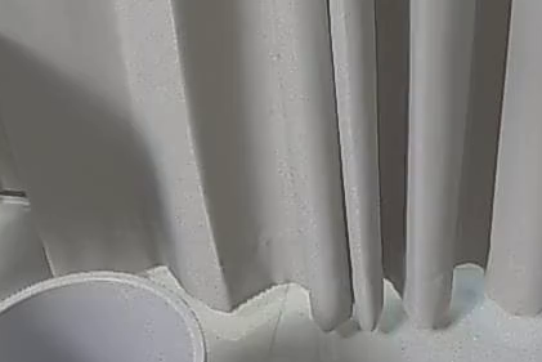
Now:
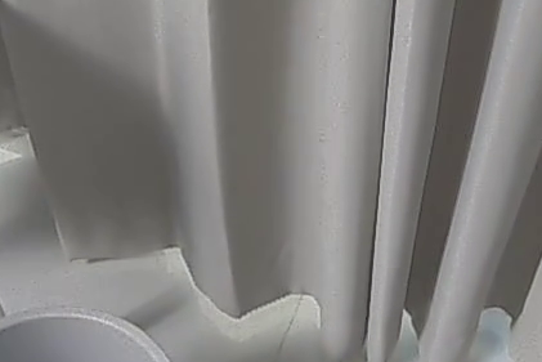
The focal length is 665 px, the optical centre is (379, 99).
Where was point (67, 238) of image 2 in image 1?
[58, 265]
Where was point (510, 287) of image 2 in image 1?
[473, 237]
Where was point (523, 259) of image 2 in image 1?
[477, 209]
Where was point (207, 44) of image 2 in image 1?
[173, 26]
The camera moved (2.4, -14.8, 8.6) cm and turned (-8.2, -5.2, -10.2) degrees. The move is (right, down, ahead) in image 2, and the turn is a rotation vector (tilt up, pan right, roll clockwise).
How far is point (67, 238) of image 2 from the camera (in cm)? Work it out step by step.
Match in image 1: (58, 265)
Lens distortion: too large to triangulate
Depth by eye ≈ 80.1 cm
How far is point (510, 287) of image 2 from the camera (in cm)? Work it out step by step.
Match in image 1: (473, 237)
Lens distortion: too large to triangulate
Depth by eye ≈ 78.2 cm
